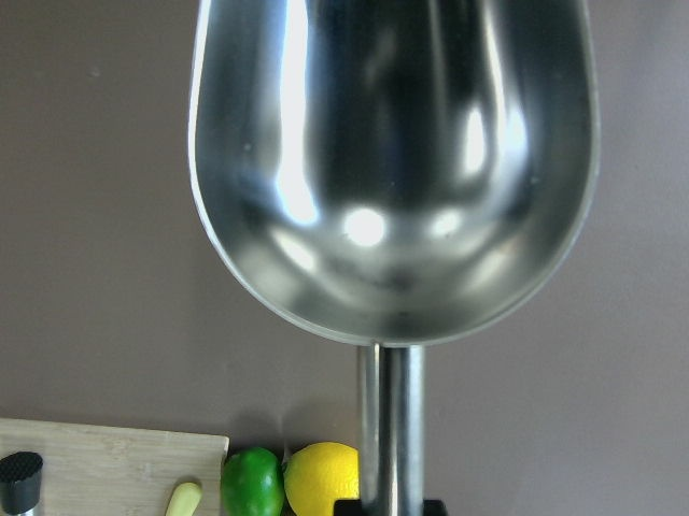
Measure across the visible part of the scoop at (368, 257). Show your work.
Physical span ~ 9.4 cm
Opposite edges: (222, 257), (563, 257)
Apparent span = 563 - 222 = 341 px
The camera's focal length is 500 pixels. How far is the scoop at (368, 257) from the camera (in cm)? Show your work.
Depth = focal length * physical span / apparent span = 500 * 9.4 / 341 = 13.8 cm
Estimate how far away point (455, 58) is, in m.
0.129
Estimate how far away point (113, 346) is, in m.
0.381
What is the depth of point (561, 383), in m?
0.440
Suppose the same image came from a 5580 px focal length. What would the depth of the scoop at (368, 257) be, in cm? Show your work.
Depth = focal length * physical span / apparent span = 5580 * 9.4 / 341 = 153.8 cm
